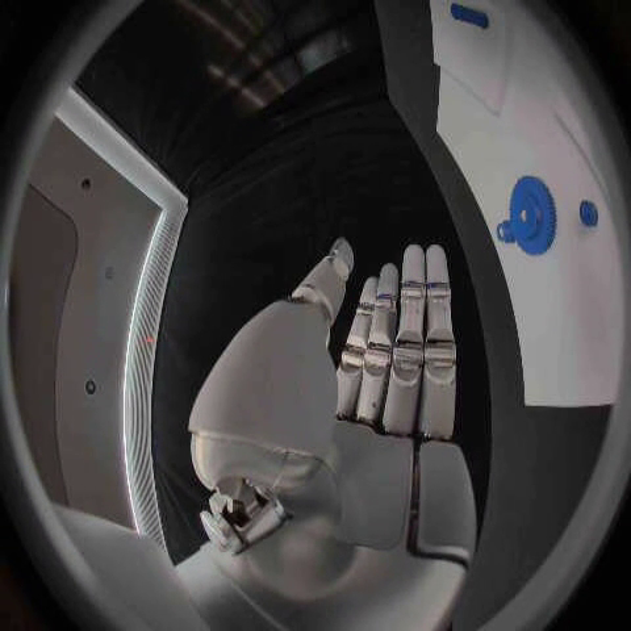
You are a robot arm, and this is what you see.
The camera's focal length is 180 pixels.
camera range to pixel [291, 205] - 0.776 meters
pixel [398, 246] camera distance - 0.570 meters
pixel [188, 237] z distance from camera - 1.086 meters
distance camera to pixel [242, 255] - 0.814 meters
